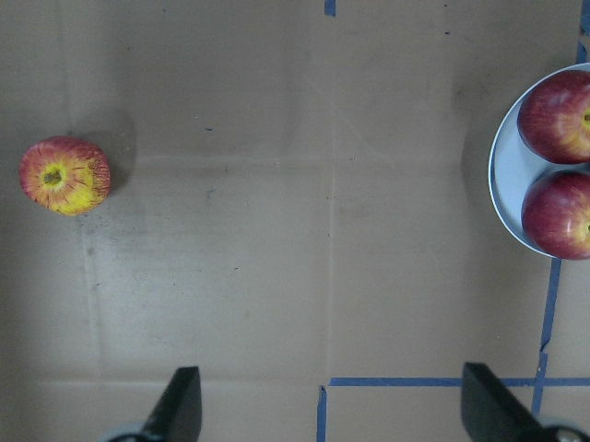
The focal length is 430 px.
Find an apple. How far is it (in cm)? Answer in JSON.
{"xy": [64, 172], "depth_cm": 36.5}
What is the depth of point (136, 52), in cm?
39.9
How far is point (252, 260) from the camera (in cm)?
44.0
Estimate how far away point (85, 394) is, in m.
0.473
